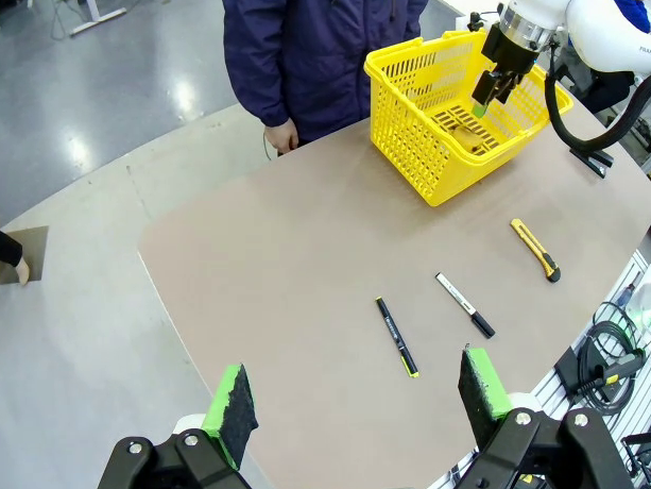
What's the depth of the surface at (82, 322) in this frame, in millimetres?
1346 millimetres
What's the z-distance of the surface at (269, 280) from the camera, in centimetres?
58.8 centimetres
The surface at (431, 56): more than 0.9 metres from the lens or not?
No
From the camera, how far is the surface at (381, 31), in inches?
29.6 inches
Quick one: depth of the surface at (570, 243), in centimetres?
68.0 centimetres
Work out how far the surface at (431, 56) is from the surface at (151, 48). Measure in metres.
2.244 metres
